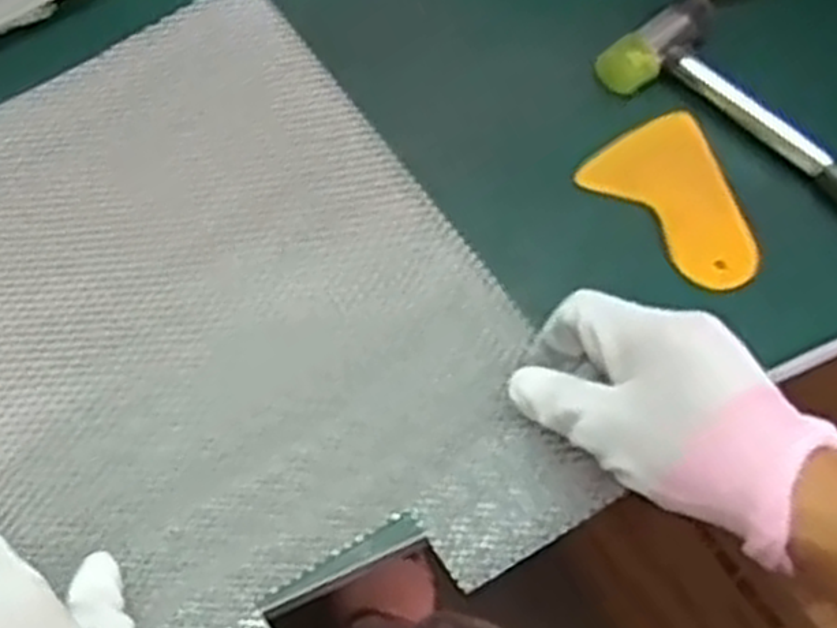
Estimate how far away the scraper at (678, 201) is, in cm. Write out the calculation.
Endpoints: (631, 129), (725, 292)
True span ≈ 9.0 cm
Span in pixels = √((725 - 631)² + (292 - 129)²) = 188 px
Focal length ≈ 1090 px
Depth = focal length × true span / span in pixels = 1090 × 9.0 / 188 = 52.2 cm
